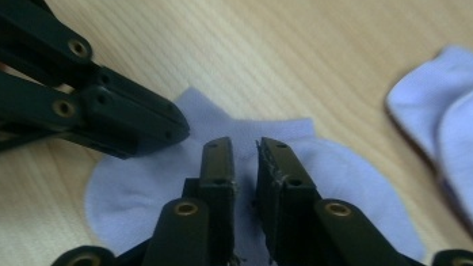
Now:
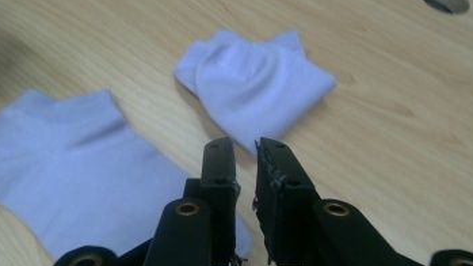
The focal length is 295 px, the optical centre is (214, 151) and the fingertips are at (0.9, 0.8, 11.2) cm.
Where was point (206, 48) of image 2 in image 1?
[444, 75]
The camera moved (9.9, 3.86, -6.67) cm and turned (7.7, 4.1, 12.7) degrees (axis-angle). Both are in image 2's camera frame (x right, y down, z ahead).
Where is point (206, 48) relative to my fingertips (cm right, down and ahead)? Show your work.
Same point in image 1: (444, 75)
Lens distortion: small
With the camera's turn undone = (444, 75) rotated by (-7.7, -4.1, -12.7) degrees = (389, 76)
Disparity in x = 389 - 206 = 183 px
Pixels from centre = 389 - 214 = 175 px
Depth = (focal length × move right - pixels from centre × move ahead) / disparity = (295 × 9.9 - 175 × (-6.67)) / 183 = (2920.5 - (-1167.25)) / 183 = 4087.75 / 183 = 22.3 cm
Right of the camera = (x - centre x) × depth / focal length = (206 - 214) × 22.3 / 295 = -0.6 cm
Down from the camera = (y - centre y) × depth / focal length = (48 - 151) × 22.3 / 295 = -7.8 cm
Offset = (right, down, depth) - fingertips = (-0.6, -7.8, 22.3) - (0.9, 0.8, 11.2) = (-1.5, -8.6, 11.1) cm
Is that point where the fingertips would close? no
